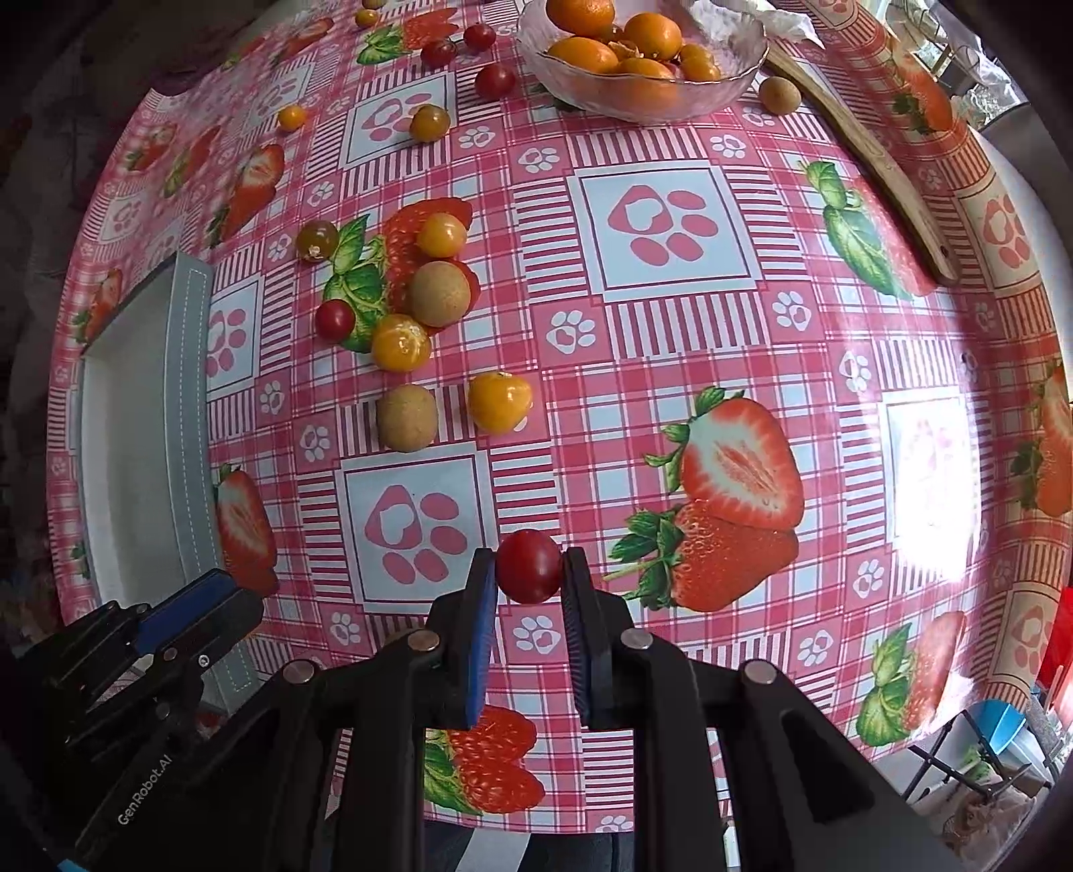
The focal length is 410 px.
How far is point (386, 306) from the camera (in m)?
0.177
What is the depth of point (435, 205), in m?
0.173
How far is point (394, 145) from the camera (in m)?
0.179
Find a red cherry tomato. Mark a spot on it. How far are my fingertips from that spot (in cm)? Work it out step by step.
Where the fingertips would meet: at (529, 571), depth: about 12.9 cm
Red cherry tomato: at (528, 565), depth: about 10.8 cm
Ahead = object depth - fingertip depth = 10.8 - 12.9 = -2.1 cm
Right of the fingertips: about -0.1 cm
Down from the fingertips: about -0.8 cm
Total distance = sqrt(ahead^2 + right^2 + down^2) = sqrt((-2.1)^2 + (-0.1)^2 + (-0.8)^2) = 2.2 cm
